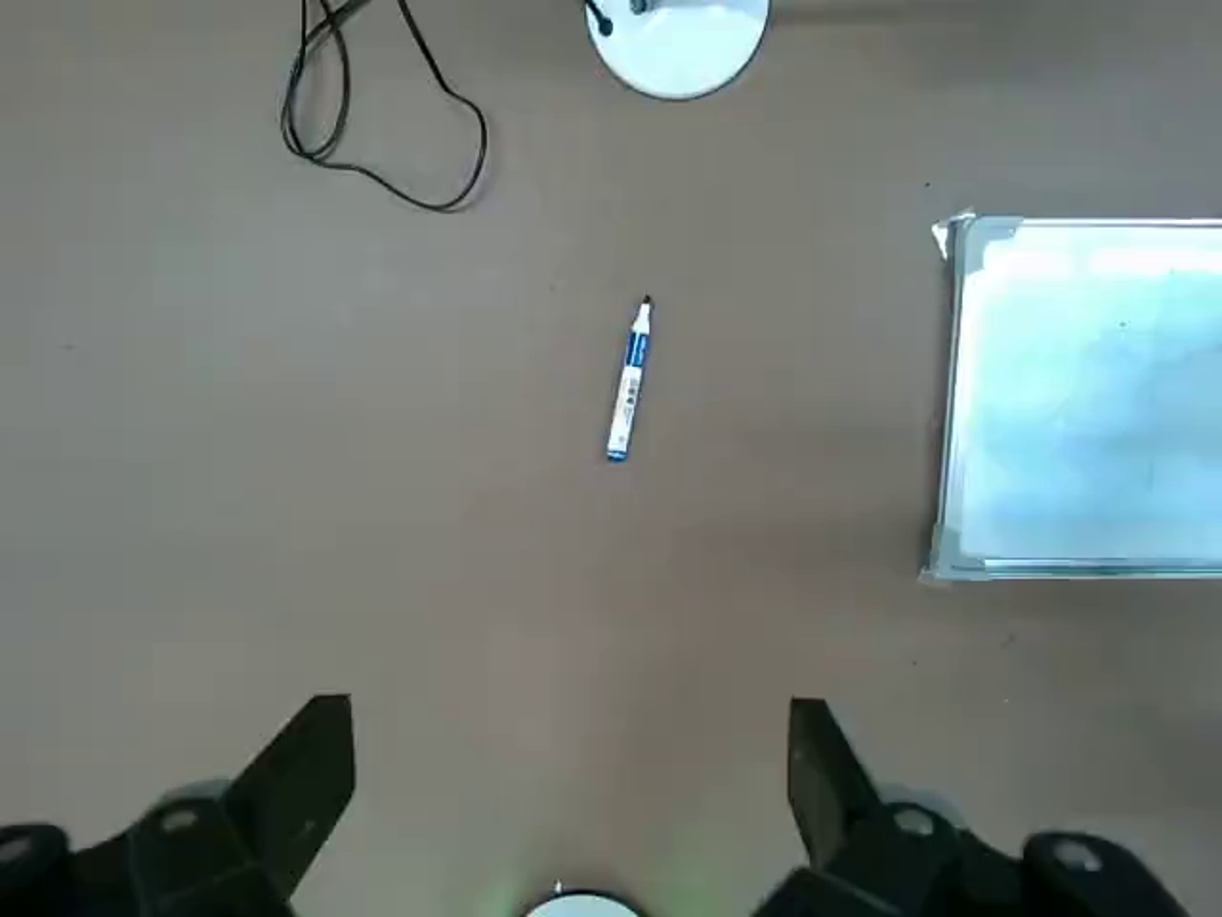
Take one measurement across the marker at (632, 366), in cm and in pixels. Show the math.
Actual span ≈ 13.6 cm
Edge pixels: (615, 461), (646, 296)
Span in pixels = sqrt((646 - 615)^2 + (461 - 296)^2) = 168 px
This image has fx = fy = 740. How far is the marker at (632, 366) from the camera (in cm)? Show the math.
Depth = focal length * actual span / span in pixels = 740 * 13.6 / 168 = 59.9 cm
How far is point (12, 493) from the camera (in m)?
0.640
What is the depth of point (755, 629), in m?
0.649
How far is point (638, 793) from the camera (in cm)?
67.7
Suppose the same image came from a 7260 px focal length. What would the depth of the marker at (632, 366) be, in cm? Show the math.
Depth = focal length * actual span / span in pixels = 7260 * 13.6 / 168 = 587.7 cm
